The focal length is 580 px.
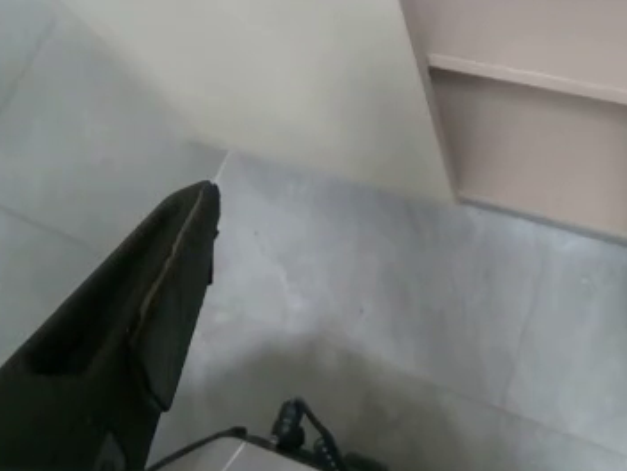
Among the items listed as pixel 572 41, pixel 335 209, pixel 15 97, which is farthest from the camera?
pixel 335 209

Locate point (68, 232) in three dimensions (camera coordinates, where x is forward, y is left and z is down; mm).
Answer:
(784, 299, -4)

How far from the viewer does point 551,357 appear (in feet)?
2.491

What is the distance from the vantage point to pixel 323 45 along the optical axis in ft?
1.498

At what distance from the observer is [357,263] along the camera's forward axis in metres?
0.890

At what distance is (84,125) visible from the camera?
731 mm

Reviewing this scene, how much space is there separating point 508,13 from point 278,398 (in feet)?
2.045

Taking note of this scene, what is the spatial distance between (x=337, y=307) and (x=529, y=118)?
390 millimetres

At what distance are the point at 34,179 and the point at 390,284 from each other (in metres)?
0.473

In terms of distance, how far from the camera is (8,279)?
74.0cm

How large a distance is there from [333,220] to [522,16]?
471 millimetres

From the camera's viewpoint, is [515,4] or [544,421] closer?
[515,4]

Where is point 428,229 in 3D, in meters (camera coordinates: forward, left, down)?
(0.855, -0.173, -0.009)

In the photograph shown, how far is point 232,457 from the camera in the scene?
0.613m

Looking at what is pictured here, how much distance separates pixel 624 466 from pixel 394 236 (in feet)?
1.418

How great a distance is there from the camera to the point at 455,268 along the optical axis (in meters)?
0.836

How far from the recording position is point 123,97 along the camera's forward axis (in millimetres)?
755

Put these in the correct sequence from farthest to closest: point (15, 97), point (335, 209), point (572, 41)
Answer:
point (335, 209) → point (15, 97) → point (572, 41)

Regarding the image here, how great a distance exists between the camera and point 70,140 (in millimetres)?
735

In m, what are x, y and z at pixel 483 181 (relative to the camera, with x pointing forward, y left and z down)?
(0.756, -0.228, -0.072)

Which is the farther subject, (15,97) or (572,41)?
(15,97)

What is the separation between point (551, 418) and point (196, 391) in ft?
1.714
